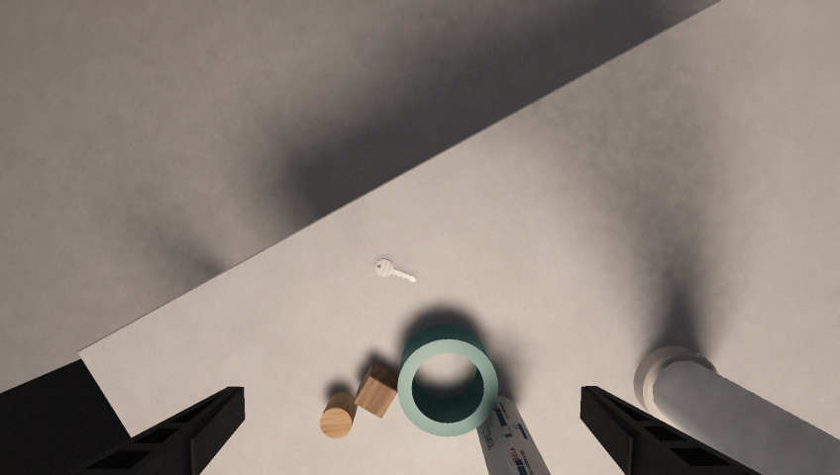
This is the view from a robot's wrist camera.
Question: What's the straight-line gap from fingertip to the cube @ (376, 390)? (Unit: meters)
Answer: 0.288 meters away.

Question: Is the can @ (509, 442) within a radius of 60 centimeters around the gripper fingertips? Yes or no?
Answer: Yes.

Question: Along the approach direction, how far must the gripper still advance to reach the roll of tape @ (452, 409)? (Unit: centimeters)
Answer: Still 26.4 centimeters.

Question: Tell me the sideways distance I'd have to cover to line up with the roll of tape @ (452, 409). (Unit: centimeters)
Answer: Probably 4.2 centimeters right.

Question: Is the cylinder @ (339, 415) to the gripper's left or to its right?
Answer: I'd say left.

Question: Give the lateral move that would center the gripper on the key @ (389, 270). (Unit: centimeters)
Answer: 2.9 centimeters left or so.

